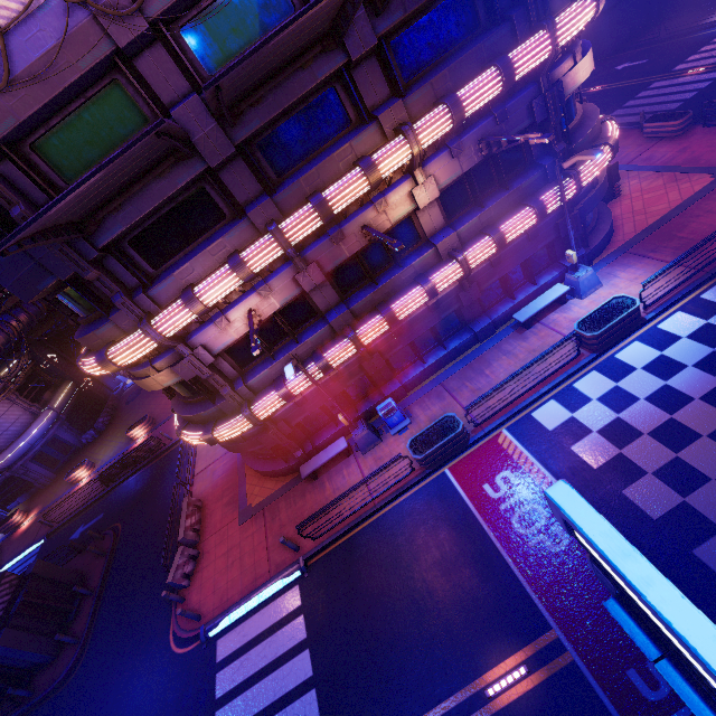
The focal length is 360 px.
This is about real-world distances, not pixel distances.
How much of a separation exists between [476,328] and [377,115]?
9.37m

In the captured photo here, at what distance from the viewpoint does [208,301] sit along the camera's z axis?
11352 millimetres

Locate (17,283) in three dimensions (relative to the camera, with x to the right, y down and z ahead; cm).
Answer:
(-1024, -224, 1077)

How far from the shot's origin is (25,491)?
32.7 m

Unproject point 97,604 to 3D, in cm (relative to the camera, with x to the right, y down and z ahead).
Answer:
(-1327, 1259, 1827)

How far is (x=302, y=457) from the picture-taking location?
1642 cm

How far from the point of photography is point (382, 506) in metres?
13.6

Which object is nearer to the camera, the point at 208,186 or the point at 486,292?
the point at 208,186

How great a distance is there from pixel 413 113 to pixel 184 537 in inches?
777

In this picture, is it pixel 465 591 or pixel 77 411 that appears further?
pixel 77 411

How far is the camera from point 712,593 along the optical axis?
7980 millimetres

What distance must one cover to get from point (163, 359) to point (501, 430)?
1253 cm

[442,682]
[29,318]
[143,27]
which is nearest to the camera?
[143,27]

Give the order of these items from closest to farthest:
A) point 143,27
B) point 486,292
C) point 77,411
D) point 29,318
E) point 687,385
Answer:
point 143,27, point 687,385, point 486,292, point 29,318, point 77,411

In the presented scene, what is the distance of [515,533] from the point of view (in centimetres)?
1078

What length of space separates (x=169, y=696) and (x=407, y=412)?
13676 millimetres

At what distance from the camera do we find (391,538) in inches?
499

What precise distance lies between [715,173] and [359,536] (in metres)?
22.2

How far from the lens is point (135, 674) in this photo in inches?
563

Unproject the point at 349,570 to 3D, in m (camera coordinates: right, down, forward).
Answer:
(-0.30, 7.50, 12.66)

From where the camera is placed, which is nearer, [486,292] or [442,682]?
[442,682]

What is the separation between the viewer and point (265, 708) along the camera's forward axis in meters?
11.0

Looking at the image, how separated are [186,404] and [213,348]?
3929mm
